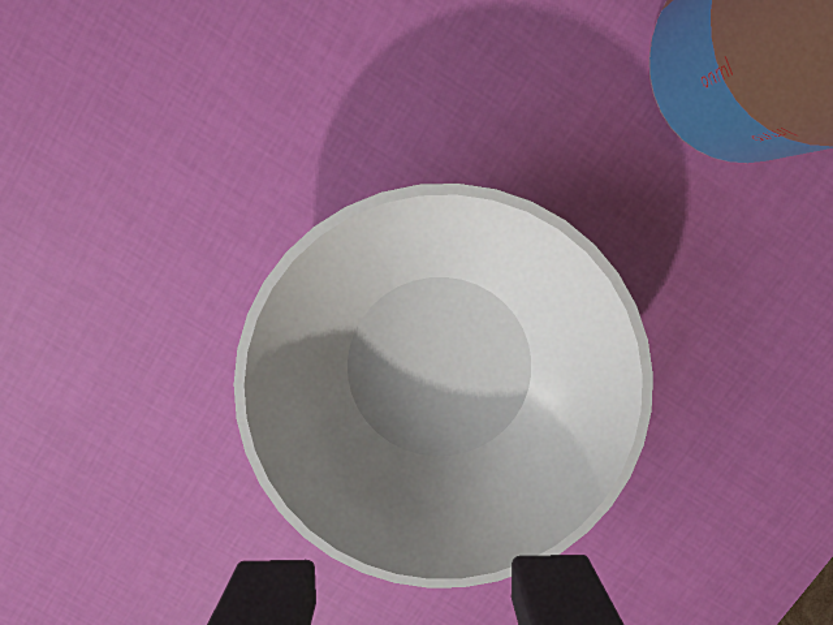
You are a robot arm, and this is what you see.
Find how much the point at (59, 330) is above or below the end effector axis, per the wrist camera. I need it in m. Nudge it 0.014 metres up.
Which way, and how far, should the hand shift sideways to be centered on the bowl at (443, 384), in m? For the bowl: 0.011 metres to the right.
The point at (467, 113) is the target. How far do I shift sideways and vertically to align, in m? Needs 0.019 metres to the right and 0.087 metres up to point at the point at (467, 113).
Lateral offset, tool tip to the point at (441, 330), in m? Something like 0.011 metres to the right.
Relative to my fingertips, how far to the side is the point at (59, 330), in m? About 0.125 metres to the left, I think.
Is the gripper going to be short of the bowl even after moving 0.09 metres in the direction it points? Yes
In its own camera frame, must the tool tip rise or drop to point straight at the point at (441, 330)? In the picture, up.
